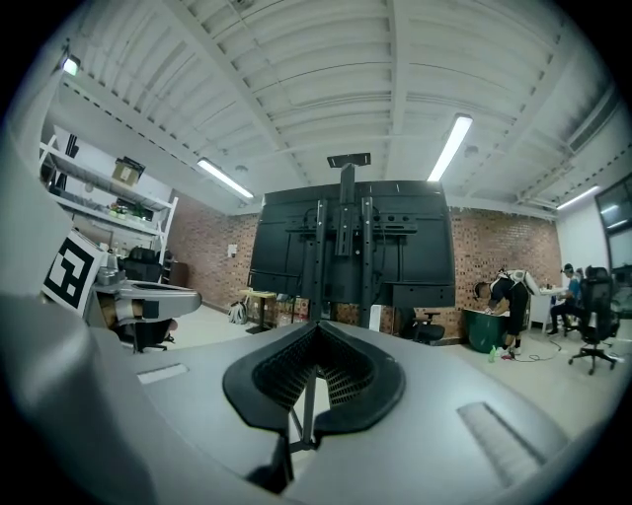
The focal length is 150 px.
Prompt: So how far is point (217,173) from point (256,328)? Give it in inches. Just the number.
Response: 102.4

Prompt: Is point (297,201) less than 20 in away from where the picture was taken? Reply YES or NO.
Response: NO

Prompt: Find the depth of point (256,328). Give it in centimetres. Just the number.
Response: 232.5

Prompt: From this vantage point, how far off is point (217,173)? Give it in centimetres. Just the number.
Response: 177.8

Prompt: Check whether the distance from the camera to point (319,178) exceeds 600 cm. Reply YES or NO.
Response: NO

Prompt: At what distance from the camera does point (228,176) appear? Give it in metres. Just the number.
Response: 1.917

